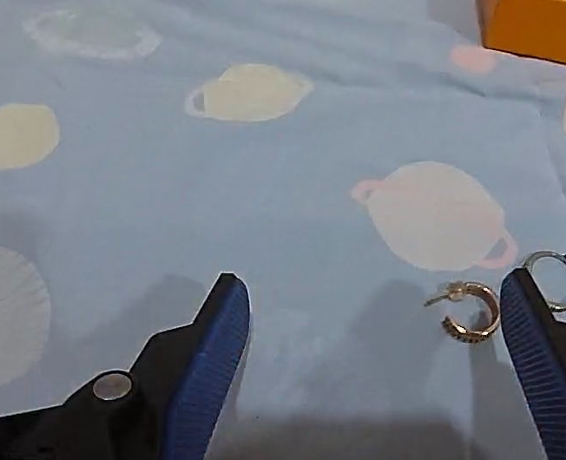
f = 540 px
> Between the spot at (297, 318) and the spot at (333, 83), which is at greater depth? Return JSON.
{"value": "spot at (333, 83)"}
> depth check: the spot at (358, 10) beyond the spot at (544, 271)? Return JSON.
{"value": true}
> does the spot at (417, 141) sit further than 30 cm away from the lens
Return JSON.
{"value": false}
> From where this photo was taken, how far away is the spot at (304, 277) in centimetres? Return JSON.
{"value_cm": 14.9}
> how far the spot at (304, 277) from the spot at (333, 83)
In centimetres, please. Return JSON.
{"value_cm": 8.1}
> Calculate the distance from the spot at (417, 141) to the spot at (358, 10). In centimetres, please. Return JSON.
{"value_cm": 8.1}
